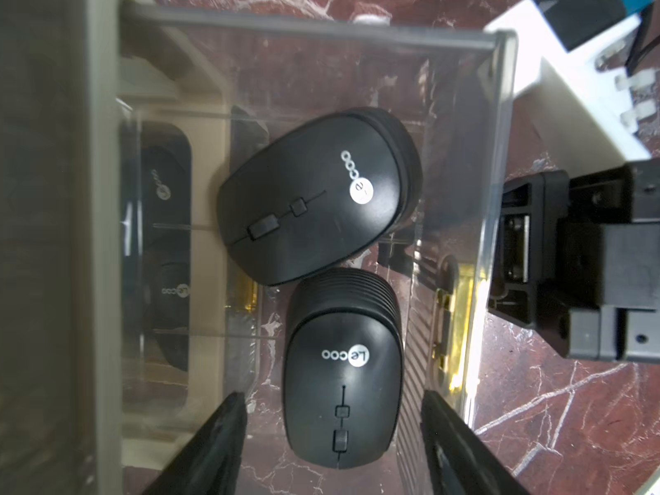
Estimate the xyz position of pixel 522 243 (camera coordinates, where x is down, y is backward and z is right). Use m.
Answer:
(-0.002, -0.124, 0.086)

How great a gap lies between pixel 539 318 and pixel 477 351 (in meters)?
0.04

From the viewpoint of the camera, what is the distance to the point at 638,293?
0.09 m

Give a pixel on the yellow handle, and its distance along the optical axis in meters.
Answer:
(456, 326), 0.105 meters

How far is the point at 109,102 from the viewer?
75 millimetres

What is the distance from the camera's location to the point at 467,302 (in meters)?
0.10

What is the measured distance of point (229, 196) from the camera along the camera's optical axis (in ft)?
0.41

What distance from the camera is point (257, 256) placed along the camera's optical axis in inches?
5.03

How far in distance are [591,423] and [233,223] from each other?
1.065 feet

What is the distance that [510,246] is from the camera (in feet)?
0.43

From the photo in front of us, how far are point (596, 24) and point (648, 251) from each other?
0.292 feet

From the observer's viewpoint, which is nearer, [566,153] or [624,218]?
[624,218]

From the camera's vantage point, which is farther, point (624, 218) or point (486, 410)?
point (486, 410)

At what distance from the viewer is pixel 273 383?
0.825ft

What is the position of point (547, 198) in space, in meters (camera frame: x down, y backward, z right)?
(-0.020, -0.117, 0.092)

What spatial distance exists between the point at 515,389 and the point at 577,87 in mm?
222

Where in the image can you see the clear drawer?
[498,141]

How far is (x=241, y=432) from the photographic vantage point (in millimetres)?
93
